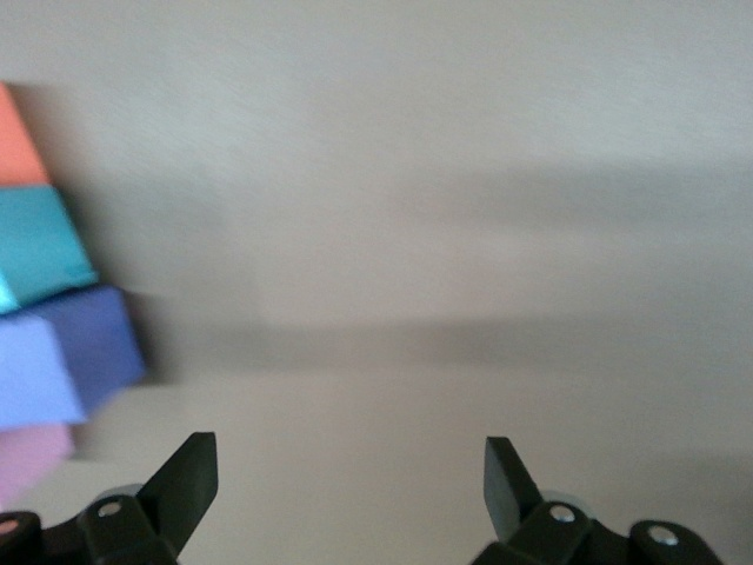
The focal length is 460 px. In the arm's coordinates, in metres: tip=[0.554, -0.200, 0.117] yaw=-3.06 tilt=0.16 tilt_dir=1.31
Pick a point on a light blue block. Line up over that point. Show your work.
Light blue block: at (42, 256)
Spot straight below the gripper: (374, 340)
Offset right in the image ≈ -0.182 m
Offset up in the image ≈ 0.061 m
Image right, in the arm's axes = (cos(yaw), sin(yaw)) = (cos(-3.06), sin(-3.06)) = (-0.997, -0.082)
Image up, in the arm's axes = (-sin(yaw), cos(yaw)) = (0.082, -0.997)
Move = offset right × image right + offset up × image up = -0.182 × (-0.997, -0.082) + 0.061 × (0.082, -0.997) = (0.186, -0.046) m
New position = tip + move = (0.554, -0.200) + (0.186, -0.046) = (0.740, -0.246) m
Distance to move = √(0.186² + (-0.046)²) = 0.192 m
Already lined up (within 0.02 m)? 0.192 ≥ 0.02, so no
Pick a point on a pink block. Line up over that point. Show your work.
Pink block: at (32, 450)
Spot straight below the gripper: (374, 340)
Offset right in the image ≈ -0.219 m
Offset up in the image ≈ -0.065 m
Image right, in the arm's axes = (cos(yaw), sin(yaw)) = (cos(-3.06), sin(-3.06)) = (-0.997, -0.082)
Image up, in the arm's axes = (-sin(yaw), cos(yaw)) = (0.082, -0.997)
Move = offset right × image right + offset up × image up = -0.219 × (-0.997, -0.082) + (-0.065) × (0.082, -0.997) = (0.213, 0.083) m
New position = tip + move = (0.554, -0.200) + (0.213, 0.083) = (0.767, -0.117) m
Distance to move = √(0.213² + 0.083²) = 0.229 m
Already lined up (within 0.02 m)? 0.229 ≥ 0.02, so no
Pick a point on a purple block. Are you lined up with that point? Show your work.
Purple block: at (68, 352)
Spot straight below the gripper: (374, 340)
Offset right in the image ≈ -0.162 m
Offset up in the image ≈ 0.011 m (measured in the arm's xy plane; from this camera angle, the point appears below the landing spot)
Image right, in the arm's axes = (cos(yaw), sin(yaw)) = (cos(-3.06), sin(-3.06)) = (-0.997, -0.082)
Image up, in the arm's axes = (-sin(yaw), cos(yaw)) = (0.082, -0.997)
Move = offset right × image right + offset up × image up = -0.162 × (-0.997, -0.082) + 0.011 × (0.082, -0.997) = (0.162, 0.002) m
New position = tip + move = (0.554, -0.200) + (0.162, 0.002) = (0.716, -0.198) m
Distance to move = √(0.162² + 0.002²) = 0.162 m
Lined up (within 0.02 m)? 0.162 ≥ 0.02, so no
